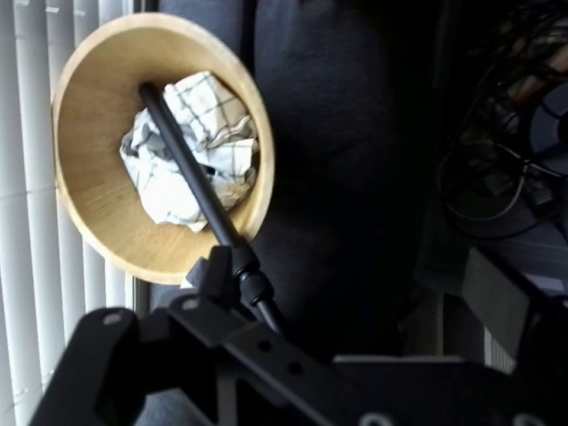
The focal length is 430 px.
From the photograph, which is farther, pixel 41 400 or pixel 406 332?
pixel 406 332

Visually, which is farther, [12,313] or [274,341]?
[12,313]

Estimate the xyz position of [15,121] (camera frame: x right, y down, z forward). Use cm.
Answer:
(-31.5, -10.7, 49.7)

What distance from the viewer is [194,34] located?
44.1 cm

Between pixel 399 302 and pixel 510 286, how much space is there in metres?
0.66

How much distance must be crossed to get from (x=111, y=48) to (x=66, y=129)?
121mm

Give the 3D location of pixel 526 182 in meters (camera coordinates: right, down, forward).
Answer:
(0.419, -0.053, 0.773)

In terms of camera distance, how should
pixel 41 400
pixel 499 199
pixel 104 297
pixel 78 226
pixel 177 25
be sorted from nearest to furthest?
pixel 41 400 < pixel 177 25 < pixel 78 226 < pixel 104 297 < pixel 499 199

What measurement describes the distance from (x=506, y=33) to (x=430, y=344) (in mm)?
544

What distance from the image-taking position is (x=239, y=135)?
53.4 cm

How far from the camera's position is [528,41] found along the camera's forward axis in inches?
28.39

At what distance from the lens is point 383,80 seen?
57.6cm

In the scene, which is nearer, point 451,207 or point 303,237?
point 303,237

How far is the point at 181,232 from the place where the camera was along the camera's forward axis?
1.932ft

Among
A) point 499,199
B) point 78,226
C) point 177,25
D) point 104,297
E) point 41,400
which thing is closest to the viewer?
point 41,400

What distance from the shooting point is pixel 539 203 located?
0.77 meters

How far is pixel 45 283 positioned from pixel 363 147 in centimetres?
47.7

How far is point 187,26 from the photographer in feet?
1.45

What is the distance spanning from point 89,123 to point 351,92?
0.34m

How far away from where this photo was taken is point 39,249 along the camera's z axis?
1.873 ft

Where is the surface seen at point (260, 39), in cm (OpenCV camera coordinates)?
(-3.2, -23.3, 58.4)

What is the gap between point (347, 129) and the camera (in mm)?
581

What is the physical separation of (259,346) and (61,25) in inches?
22.47
